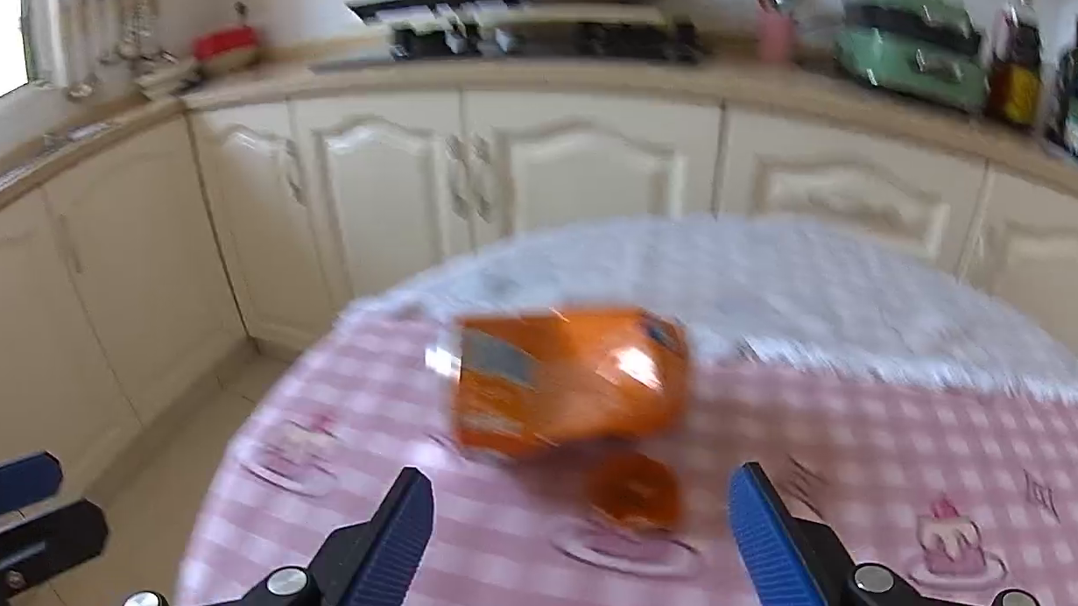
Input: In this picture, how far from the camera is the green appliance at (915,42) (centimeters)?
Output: Approx. 62.7 centimeters.
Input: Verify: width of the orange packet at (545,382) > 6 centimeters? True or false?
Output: True.
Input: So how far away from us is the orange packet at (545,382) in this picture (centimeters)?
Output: Approx. 21.7 centimeters.
